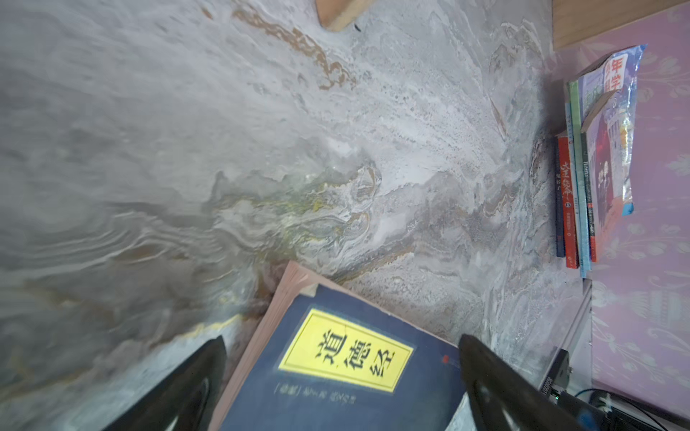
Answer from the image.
Question: Need to know: does aligning with the book at pixel <569, 198> require a leftward move of the jaws?
Answer: no

Question: What's the approach distance from the fingertips to the book at pixel <569, 198>? Use millimeters. A rough figure will do.
Answer: 265

